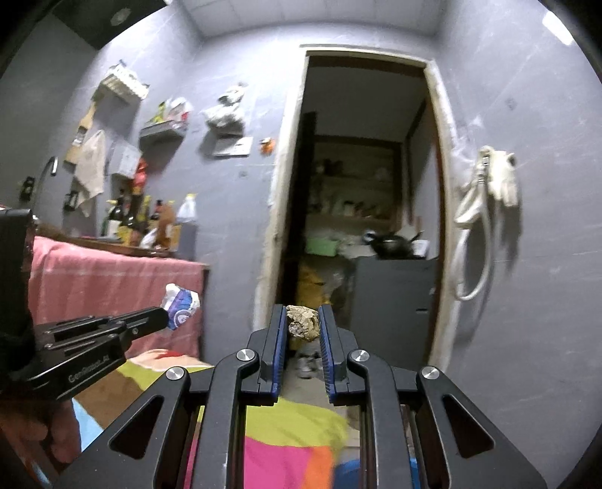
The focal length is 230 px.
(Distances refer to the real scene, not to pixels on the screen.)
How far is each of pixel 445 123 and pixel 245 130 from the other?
0.89m

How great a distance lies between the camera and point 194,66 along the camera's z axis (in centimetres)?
99.3

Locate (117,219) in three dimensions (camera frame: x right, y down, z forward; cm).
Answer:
(-73.9, -12.6, 72.2)

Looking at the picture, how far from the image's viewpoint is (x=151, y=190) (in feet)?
3.03

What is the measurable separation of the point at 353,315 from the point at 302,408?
0.79 m

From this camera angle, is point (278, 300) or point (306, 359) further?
point (306, 359)

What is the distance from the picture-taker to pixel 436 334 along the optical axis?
0.74 m

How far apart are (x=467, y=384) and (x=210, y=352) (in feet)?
3.34

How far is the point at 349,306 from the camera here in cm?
117.3

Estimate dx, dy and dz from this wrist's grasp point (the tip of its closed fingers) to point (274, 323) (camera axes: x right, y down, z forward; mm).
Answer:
(-12, -3, -27)

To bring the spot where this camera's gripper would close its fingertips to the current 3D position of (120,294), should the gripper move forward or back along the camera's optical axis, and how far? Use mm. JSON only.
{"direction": "forward", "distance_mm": 278}

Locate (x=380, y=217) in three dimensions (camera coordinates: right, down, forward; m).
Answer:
(0.738, -0.304, 1.988)

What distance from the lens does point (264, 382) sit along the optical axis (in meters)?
0.07

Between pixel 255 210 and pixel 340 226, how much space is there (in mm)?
1317

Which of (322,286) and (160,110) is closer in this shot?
(160,110)

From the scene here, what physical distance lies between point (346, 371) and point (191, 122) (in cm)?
122.6

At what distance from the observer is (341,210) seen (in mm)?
2056

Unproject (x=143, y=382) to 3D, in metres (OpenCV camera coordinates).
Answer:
(-0.300, 0.254, 0.318)

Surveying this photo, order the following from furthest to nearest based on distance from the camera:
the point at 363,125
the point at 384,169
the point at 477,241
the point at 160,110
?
the point at 384,169 → the point at 363,125 → the point at 160,110 → the point at 477,241

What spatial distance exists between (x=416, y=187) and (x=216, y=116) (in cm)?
155.0

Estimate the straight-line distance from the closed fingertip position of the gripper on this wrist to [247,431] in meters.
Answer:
0.28

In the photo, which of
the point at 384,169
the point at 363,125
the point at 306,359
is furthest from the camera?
the point at 384,169

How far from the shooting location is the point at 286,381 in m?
1.32

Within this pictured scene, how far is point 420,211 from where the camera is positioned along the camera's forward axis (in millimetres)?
1557

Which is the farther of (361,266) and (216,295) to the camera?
(361,266)

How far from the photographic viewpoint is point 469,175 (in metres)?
0.61

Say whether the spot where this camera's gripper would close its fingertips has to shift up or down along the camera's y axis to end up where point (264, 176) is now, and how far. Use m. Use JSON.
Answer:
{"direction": "up", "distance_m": 0.320}
